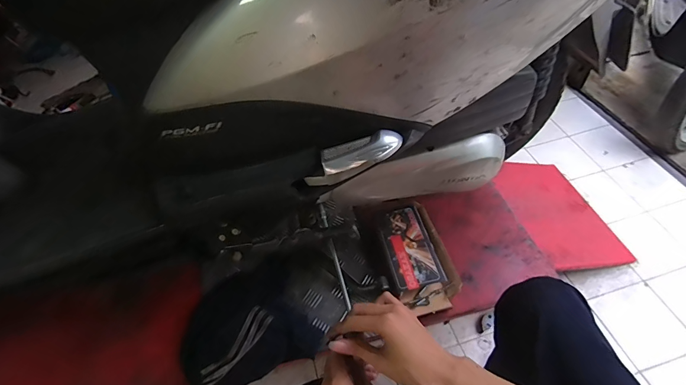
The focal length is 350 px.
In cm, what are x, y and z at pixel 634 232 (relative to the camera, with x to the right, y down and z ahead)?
(98.1, 13.6, 118.6)

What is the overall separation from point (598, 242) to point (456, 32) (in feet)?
3.650

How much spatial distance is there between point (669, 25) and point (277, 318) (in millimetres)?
2044

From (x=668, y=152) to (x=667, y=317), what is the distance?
78.1 centimetres

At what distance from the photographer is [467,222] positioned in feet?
2.941

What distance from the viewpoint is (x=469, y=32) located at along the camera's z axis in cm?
37.2

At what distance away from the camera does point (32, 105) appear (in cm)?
217.5

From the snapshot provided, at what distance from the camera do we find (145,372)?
30.81 inches

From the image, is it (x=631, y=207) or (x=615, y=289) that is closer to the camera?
(x=615, y=289)

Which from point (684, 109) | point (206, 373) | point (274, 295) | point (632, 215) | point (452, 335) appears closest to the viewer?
point (206, 373)

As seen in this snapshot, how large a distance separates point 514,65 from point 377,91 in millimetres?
194

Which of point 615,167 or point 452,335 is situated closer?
point 452,335

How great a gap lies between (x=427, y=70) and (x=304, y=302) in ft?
1.924

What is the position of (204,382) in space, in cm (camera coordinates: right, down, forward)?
(-26.3, 36.3, 67.2)

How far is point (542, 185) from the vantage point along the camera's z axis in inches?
49.89

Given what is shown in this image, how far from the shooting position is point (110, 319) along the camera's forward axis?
2.802 feet

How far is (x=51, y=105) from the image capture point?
6.286 feet

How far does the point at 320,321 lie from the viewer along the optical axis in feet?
2.511

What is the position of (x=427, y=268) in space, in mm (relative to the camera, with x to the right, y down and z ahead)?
(184, 166, 769)

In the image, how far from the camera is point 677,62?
1575mm

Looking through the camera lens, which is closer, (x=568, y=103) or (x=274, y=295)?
(x=274, y=295)

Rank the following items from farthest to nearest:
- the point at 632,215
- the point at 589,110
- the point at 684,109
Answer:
the point at 589,110, the point at 684,109, the point at 632,215

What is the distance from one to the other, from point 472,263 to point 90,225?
749 millimetres
